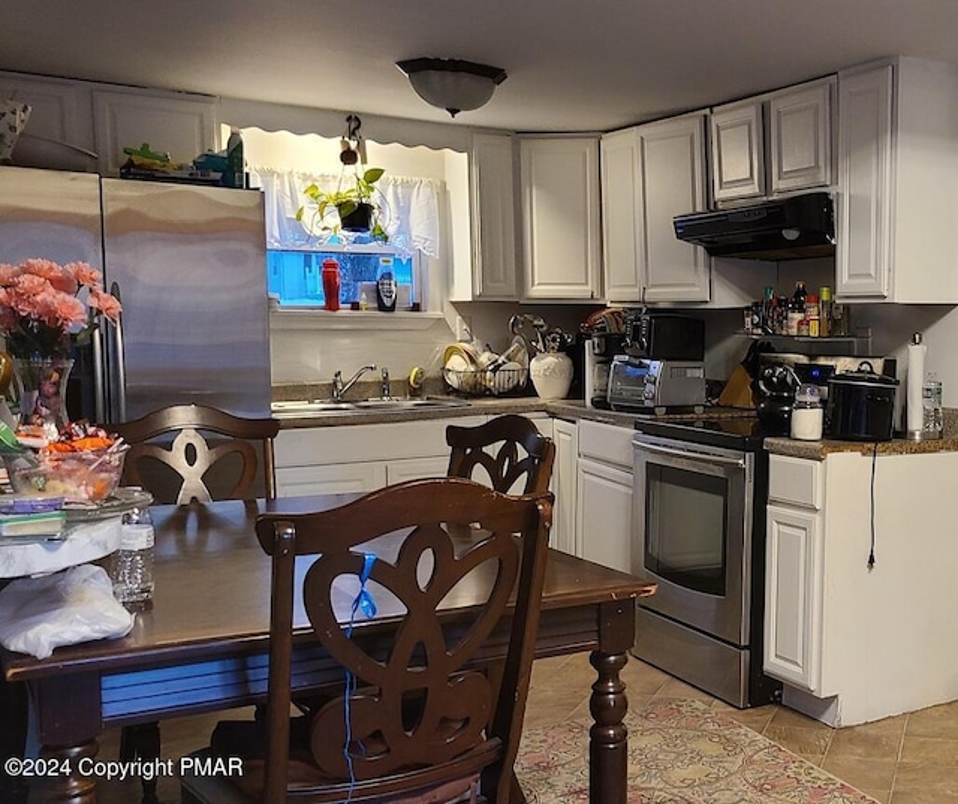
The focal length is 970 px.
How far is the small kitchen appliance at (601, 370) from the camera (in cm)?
419.5
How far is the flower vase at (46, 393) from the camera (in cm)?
170.8
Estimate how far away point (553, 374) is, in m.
4.516
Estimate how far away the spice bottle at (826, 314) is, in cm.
360.7
